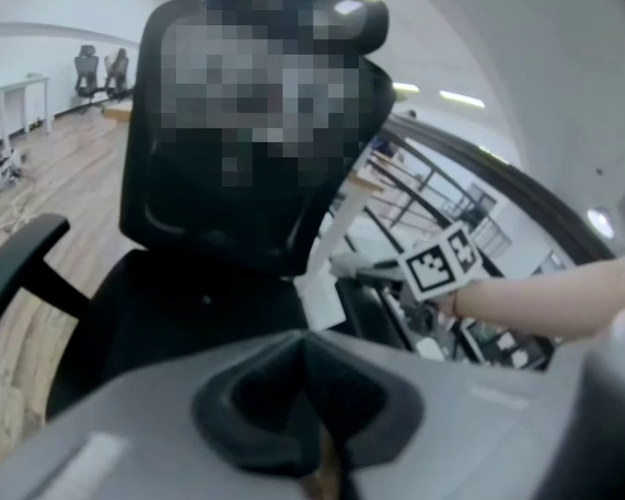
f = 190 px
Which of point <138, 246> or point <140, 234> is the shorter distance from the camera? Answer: Between point <138, 246> and point <140, 234>, the one that comes first in depth is point <140, 234>.
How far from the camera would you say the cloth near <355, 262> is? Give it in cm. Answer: The cloth near <355, 262> appears at a camera distance of 37.0cm.
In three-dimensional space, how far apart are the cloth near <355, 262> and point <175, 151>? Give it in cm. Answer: The straight-line distance between the cloth near <355, 262> and point <175, 151> is 40.4cm.
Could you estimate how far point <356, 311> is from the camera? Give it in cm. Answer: The depth of point <356, 311> is 30.5cm.
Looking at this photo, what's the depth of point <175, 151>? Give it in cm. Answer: The z-distance from the camera to point <175, 151> is 27.4cm.
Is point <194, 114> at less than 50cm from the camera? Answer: yes
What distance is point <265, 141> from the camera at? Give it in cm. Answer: The depth of point <265, 141> is 31.5cm.
